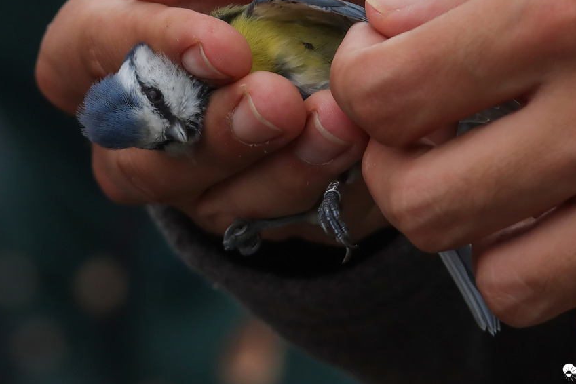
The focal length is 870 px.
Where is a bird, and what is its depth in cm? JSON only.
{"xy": [278, 49], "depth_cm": 21.2}
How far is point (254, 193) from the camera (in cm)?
20.7
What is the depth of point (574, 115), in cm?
13.9
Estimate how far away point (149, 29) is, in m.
0.20
